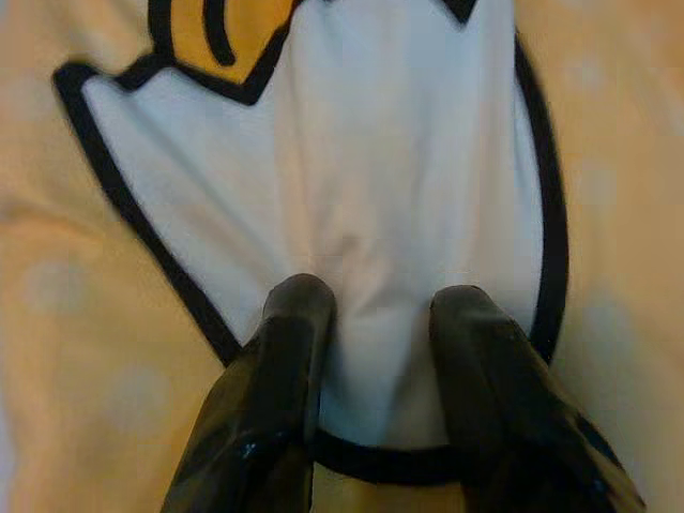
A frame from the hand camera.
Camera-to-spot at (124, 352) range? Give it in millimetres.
95 millimeters

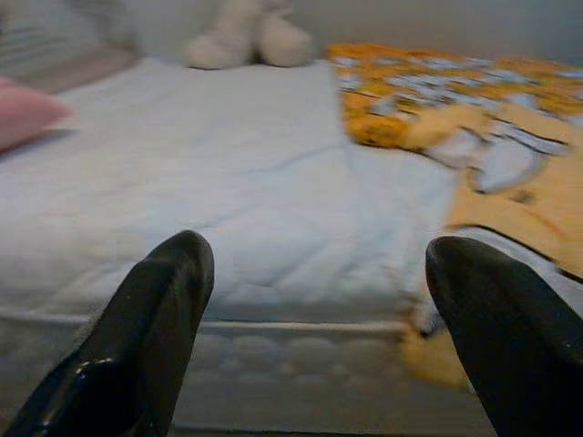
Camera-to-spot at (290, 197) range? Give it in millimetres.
515 millimeters

